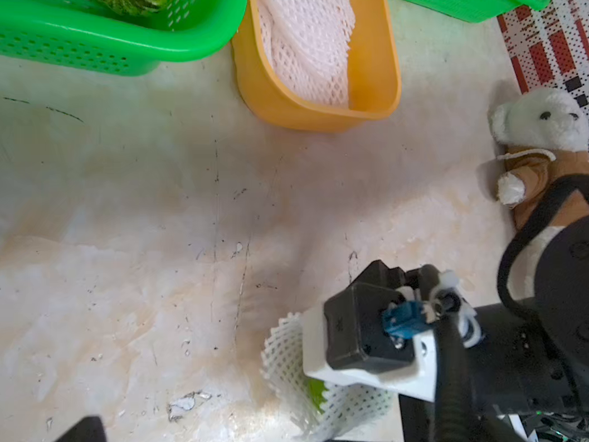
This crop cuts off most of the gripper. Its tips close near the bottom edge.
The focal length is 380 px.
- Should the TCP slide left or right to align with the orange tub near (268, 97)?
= left
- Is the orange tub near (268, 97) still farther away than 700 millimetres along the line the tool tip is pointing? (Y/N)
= N.
